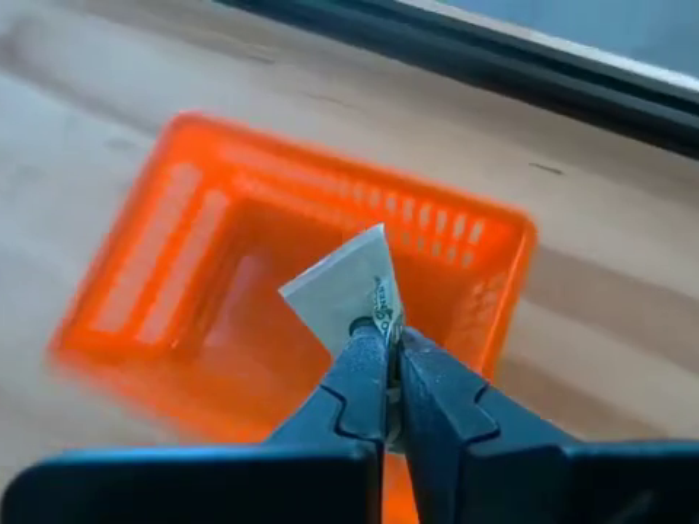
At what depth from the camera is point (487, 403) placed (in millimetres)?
69

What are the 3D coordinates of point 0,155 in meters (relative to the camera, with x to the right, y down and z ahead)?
(-0.205, -0.063, 0.274)

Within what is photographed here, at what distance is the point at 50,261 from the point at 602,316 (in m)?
0.27

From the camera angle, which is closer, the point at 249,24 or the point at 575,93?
the point at 575,93

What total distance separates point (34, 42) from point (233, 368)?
0.25m

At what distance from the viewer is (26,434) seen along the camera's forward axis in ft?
0.73

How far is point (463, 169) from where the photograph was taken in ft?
0.76

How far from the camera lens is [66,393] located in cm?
22.6

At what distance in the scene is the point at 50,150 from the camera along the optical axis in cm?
27.0

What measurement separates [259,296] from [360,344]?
0.14 m

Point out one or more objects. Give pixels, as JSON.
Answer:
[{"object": "bin", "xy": [153, 262]}]

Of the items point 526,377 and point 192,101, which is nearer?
point 526,377

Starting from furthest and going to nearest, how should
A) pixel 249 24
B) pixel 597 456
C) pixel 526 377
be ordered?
pixel 249 24, pixel 526 377, pixel 597 456

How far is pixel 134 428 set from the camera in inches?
8.52

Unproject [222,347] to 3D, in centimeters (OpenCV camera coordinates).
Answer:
(-6.0, 4.0, 22.3)

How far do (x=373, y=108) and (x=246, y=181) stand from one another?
0.08m

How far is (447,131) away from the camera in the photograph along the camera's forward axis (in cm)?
23.9

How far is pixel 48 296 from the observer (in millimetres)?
242
